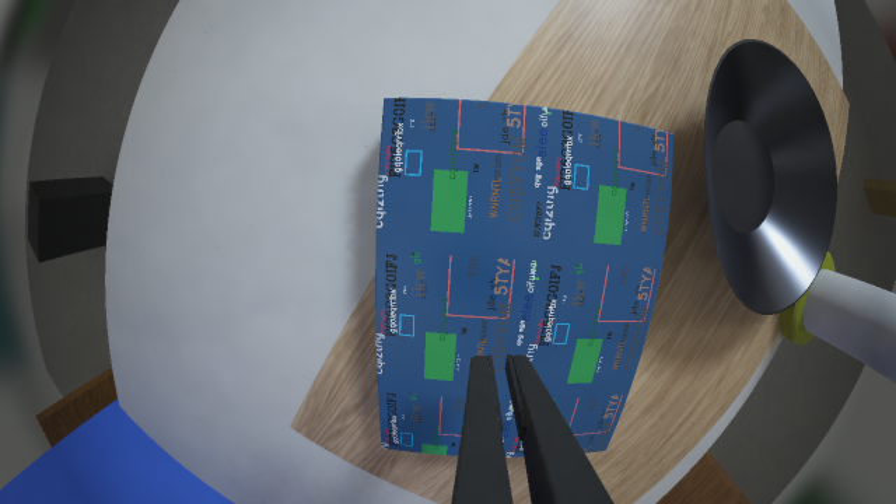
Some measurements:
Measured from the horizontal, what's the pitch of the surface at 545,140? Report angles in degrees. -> Around 0°
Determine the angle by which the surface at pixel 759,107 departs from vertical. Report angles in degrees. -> Around 48°
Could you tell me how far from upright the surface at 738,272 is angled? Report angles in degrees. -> Around 46°
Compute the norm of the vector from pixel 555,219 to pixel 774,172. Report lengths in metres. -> Around 0.20 meters
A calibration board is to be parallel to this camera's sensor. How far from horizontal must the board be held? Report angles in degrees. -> Around 11°
